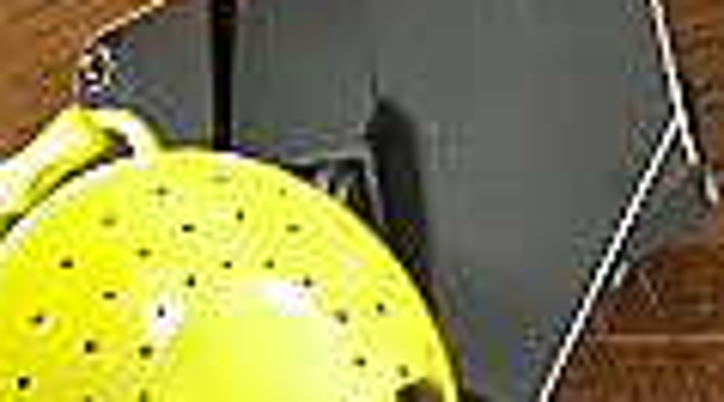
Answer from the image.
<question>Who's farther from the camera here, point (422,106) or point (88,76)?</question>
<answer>Point (88,76).</answer>
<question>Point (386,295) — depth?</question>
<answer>About 15 cm.</answer>
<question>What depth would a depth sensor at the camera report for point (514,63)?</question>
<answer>About 44 cm.</answer>
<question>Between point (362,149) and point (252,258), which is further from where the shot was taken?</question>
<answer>Point (362,149).</answer>
